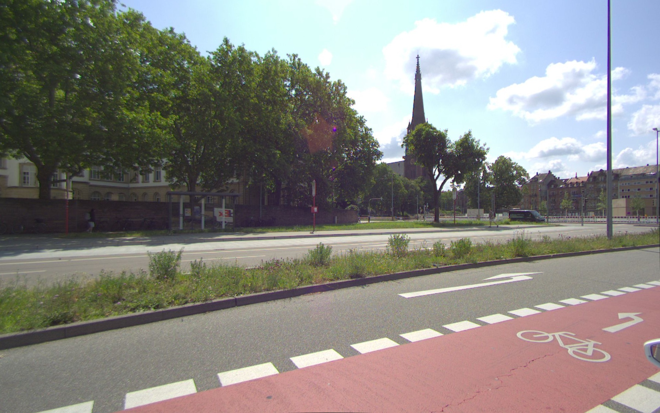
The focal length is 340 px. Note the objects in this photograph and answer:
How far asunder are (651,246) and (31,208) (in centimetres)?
3357

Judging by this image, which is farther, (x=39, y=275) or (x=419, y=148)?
(x=419, y=148)

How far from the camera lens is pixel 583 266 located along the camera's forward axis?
29.4 feet

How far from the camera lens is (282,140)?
33299 millimetres

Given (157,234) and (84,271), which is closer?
(84,271)

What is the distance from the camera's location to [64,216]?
19.3m

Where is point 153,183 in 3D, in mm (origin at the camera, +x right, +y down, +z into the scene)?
(-31652, -4355, 59702)

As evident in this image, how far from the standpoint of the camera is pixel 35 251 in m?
13.5

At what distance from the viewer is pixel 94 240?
52.7 feet

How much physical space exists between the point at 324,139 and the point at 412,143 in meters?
10.6

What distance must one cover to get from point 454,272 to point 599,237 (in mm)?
11386

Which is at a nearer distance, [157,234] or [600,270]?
[600,270]

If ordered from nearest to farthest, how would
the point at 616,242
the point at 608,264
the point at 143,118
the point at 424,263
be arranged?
the point at 424,263 → the point at 608,264 → the point at 616,242 → the point at 143,118

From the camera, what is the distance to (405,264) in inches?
308

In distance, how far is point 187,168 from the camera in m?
32.6

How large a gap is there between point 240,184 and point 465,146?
108 ft

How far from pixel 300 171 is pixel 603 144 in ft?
85.0

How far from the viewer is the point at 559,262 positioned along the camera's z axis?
9.42 metres

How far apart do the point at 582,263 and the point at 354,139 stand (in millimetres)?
39461

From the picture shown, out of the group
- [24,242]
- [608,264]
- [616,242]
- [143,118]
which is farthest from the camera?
[143,118]

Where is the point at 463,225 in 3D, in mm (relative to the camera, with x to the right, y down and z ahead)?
(11223, 1370, 29052)

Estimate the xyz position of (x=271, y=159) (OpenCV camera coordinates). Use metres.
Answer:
(-5.23, -4.11, 29.06)

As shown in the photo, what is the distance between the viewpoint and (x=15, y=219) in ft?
70.3
